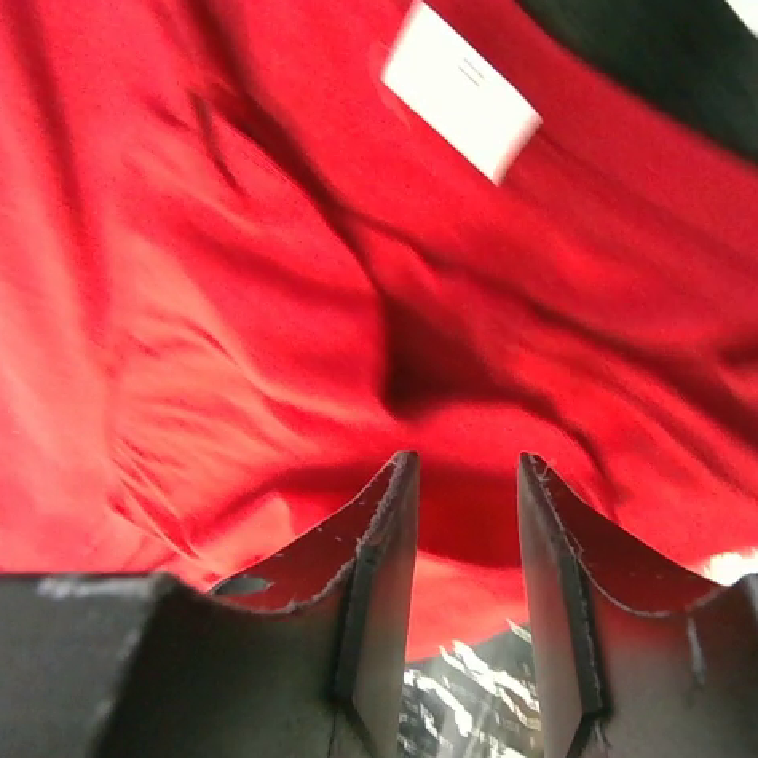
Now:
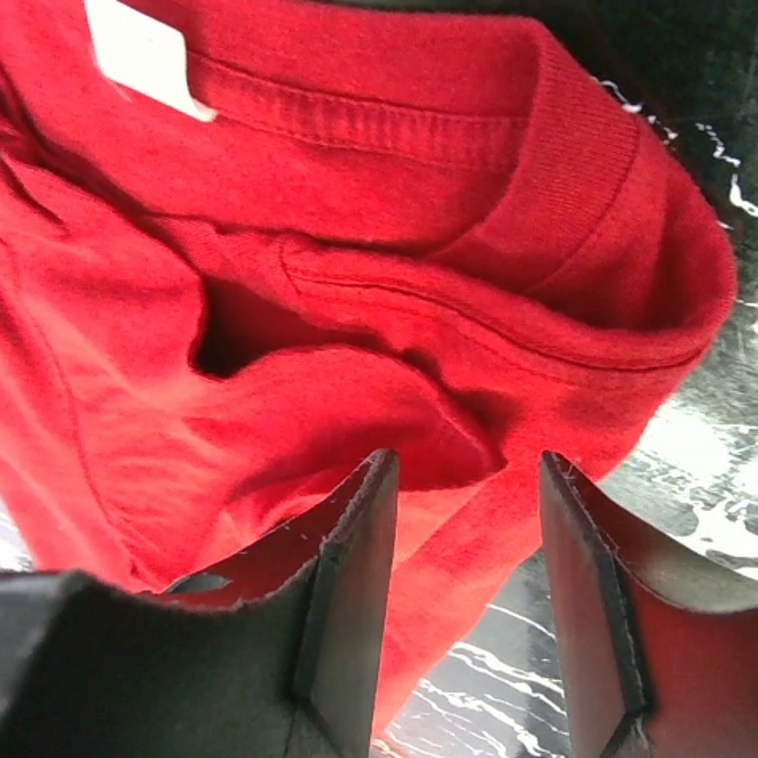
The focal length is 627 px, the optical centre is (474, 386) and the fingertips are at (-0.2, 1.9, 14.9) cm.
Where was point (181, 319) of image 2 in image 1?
[341, 327]
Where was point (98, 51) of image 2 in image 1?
[389, 59]
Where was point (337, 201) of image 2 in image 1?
[577, 283]
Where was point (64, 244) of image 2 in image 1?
[224, 208]
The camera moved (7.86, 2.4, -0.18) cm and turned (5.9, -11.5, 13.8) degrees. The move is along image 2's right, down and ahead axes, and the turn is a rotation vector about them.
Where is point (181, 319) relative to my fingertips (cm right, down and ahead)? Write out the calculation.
Match in image 1: (341, 327)
Lens distortion: small
Corrected for the turn = (341, 327) rotated by (-5.9, 11.5, -13.8) degrees = (466, 410)
Shift in x = 466 - 181 = 285 px
Pixels from centre = 466 - 474 = -8 px
Depth = (focal length * move right - pixels from centre * move ahead) / shift = (627 * 7.86 - (-8) * (-0.18)) / 285 = (4928.22 - 1.44) / 285 = 4926.78 / 285 = 17.3 cm
Right of the camera = (x - centre x) * depth / focal length = (181 - 474) * 17.3 / 627 = -8.1 cm
Down from the camera = (y - centre y) * depth / focal length = (319 - 386) * 17.3 / 627 = -1.8 cm
From the fingertips = (right, down, depth) - fingertips = (-8.1, -1.8, 17.3) - (-0.2, 1.9, 14.9) = (-7.9, -3.7, 2.4) cm
Between the fingers? no
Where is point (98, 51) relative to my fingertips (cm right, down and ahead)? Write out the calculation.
Match in image 1: (389, 59)
Lens distortion: small
Corrected for the turn = (389, 59) rotated by (-5.9, 11.5, -13.8) degrees = (452, 155)
Shift in x = 452 - 98 = 354 px
Pixels from centre = 452 - 474 = -22 px
Depth = (focal length * move right - pixels from centre * move ahead) / shift = (627 * 7.86 - (-22) * (-0.18)) / 354 = (4928.22 - 3.96) / 354 = 4924.26 / 354 = 13.9 cm
Right of the camera: about -8.5 cm
Down from the camera: about -7.5 cm
From the fingertips = (right, down, depth) - fingertips = (-8.5, -7.5, 13.9) - (-0.2, 1.9, 14.9) = (-8.3, -9.4, -1.0) cm
Between the fingers? no
